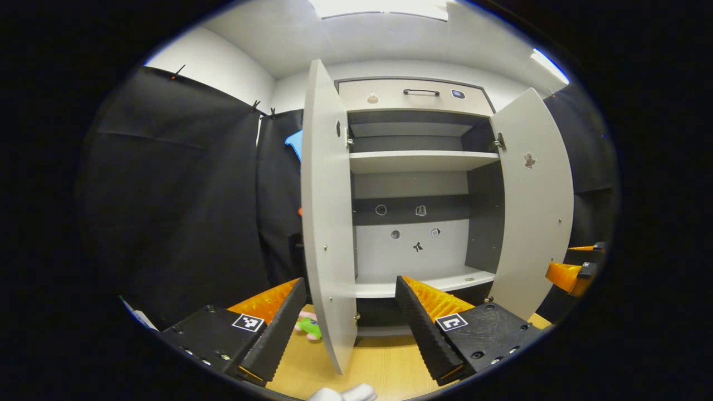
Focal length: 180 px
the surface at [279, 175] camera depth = 86 cm.
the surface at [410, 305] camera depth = 10 cm.
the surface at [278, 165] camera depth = 86 cm.
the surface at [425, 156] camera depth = 37 cm.
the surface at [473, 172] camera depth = 52 cm.
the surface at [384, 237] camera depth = 60 cm.
